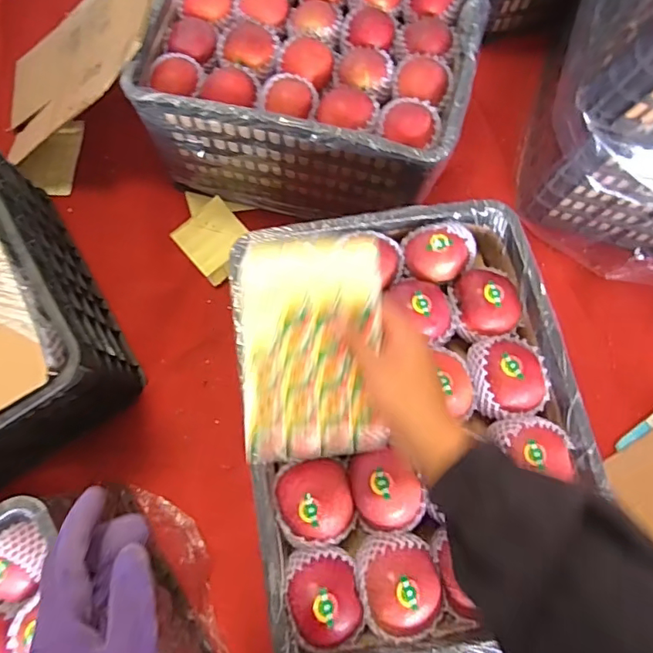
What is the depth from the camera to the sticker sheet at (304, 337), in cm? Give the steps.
Opposite edges: (308, 239), (308, 459)
Real size across the view ≈ 18.5 cm
Apparent size = 459 - 239 = 220 px
Focal length ≈ 510 px
Depth = focal length × real size / apparent size = 510 × 18.5 / 220 = 42.9 cm
